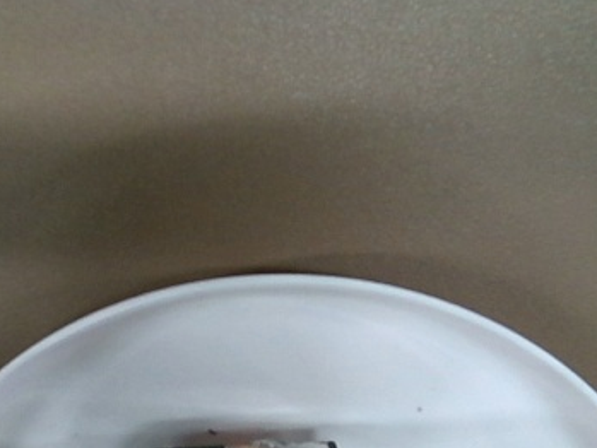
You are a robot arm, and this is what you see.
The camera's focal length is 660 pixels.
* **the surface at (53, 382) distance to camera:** 14.1 centimetres
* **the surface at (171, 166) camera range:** 14.3 centimetres
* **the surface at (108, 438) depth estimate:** 14.8 centimetres
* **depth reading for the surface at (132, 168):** 14.2 centimetres
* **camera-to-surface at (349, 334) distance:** 14.5 centimetres
